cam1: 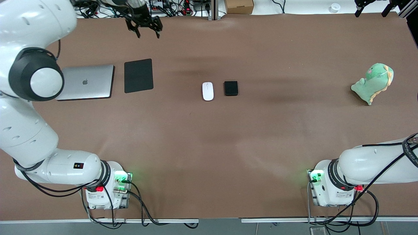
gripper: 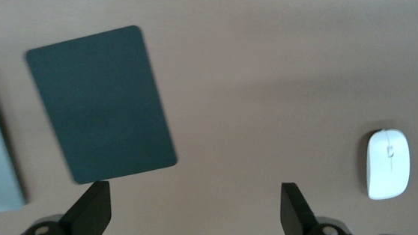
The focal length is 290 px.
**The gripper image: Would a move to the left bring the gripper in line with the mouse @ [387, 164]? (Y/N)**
N

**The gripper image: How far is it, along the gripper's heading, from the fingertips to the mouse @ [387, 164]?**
Estimated 24.5 cm.

